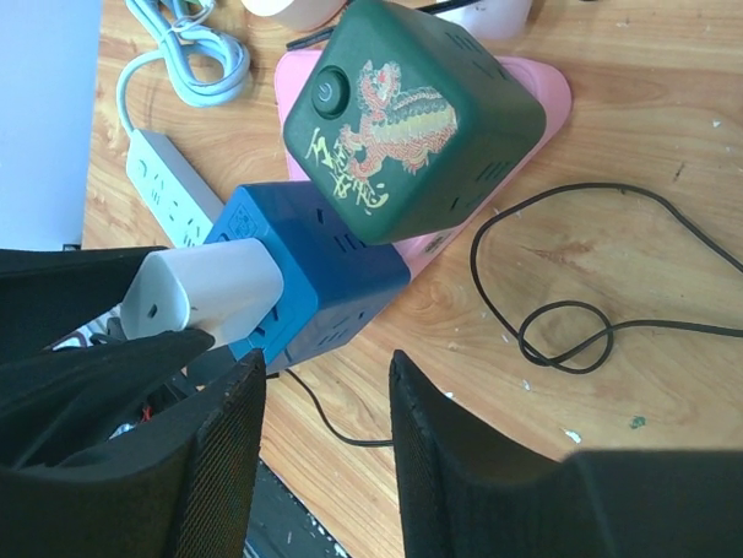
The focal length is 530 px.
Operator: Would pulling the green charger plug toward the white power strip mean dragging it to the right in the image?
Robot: no
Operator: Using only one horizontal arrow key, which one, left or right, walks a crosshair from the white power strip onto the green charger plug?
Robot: right
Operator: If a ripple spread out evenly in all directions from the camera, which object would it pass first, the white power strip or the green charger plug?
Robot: the green charger plug
